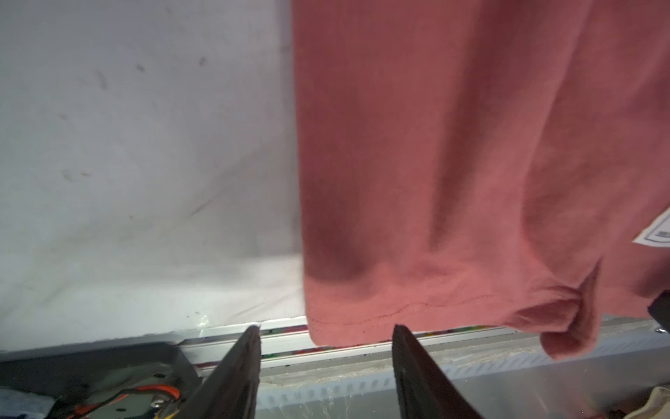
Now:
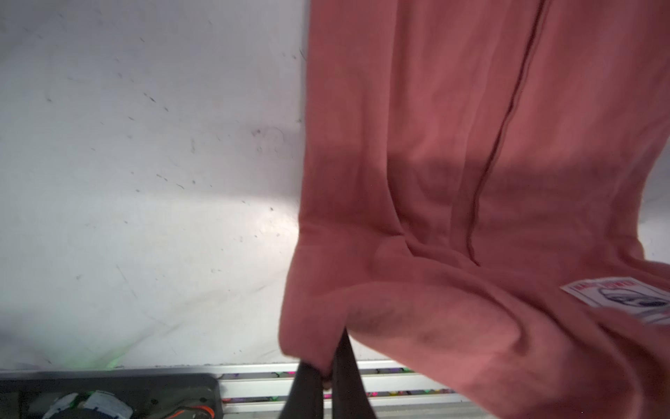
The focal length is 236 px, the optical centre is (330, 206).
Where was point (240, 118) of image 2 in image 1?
out of view
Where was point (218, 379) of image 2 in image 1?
[178, 346]
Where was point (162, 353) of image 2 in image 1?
[61, 328]
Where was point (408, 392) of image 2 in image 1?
[451, 329]
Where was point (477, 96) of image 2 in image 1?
out of view
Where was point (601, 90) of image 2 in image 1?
out of view
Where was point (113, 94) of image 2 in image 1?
out of view
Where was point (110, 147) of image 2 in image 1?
out of view
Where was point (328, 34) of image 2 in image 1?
out of view
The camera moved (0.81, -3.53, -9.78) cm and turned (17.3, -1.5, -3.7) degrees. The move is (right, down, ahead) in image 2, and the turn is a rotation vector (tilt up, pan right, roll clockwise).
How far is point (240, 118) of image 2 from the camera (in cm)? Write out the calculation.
Same point in image 1: out of view, so can't triangulate
Depth by eye ≈ 13.8 cm
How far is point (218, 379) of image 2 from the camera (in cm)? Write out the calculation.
Same point in image 1: (178, 346)
Lens distortion: small, but non-square pixels can throw off triangulation
Depth by eye ≈ 21.0 cm
